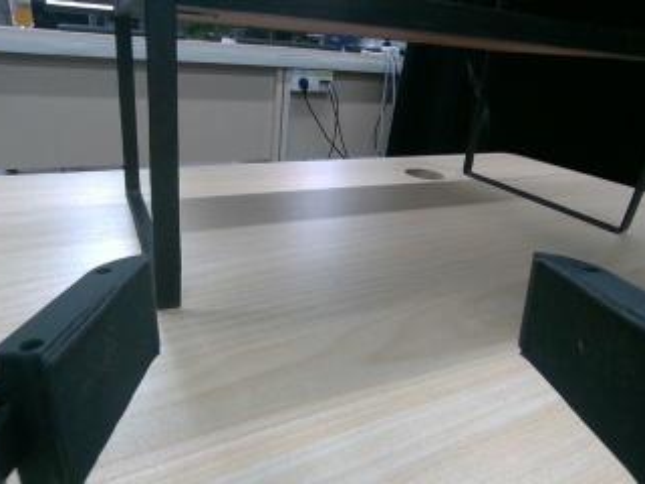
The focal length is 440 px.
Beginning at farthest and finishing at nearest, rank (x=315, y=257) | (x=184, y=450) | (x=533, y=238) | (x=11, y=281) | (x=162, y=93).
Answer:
(x=533, y=238) > (x=315, y=257) > (x=11, y=281) > (x=162, y=93) > (x=184, y=450)

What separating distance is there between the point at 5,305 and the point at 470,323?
0.207 m

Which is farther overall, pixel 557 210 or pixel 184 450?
pixel 557 210

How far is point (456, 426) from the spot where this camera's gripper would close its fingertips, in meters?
0.073

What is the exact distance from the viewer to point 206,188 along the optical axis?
0.354 meters

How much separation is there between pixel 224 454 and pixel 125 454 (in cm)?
2.8

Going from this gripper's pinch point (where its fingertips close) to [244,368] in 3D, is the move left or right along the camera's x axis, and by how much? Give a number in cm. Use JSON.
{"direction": "left", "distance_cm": 3.3}

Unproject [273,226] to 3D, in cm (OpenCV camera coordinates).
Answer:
(-3.3, -1.0, 29.0)

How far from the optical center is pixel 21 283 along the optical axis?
0.201 metres

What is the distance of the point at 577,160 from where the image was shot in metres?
1.033

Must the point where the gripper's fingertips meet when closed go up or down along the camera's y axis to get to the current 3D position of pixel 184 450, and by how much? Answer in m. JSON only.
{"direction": "down", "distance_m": 0.053}

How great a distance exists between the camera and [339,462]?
0.418 ft

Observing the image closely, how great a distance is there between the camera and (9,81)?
1136mm

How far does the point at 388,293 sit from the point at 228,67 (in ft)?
4.296

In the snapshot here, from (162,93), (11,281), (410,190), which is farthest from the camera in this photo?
(410,190)

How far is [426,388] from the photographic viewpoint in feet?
0.527

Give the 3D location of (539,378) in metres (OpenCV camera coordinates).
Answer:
(0.083, 0.053, 0.172)

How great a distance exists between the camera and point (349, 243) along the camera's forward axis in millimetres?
278

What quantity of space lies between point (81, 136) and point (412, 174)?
1.165 m

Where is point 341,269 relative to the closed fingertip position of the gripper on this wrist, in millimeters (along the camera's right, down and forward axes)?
(6, 7, 129)

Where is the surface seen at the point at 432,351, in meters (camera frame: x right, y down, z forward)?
(0.045, 0.045, 0.182)

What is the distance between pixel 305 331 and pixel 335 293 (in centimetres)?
3.7

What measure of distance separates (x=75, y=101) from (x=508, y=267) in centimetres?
132.6

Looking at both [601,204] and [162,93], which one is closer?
[162,93]

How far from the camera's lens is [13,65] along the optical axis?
1123 millimetres

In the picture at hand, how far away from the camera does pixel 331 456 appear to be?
12.9cm

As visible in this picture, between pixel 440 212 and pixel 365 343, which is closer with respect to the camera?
pixel 365 343
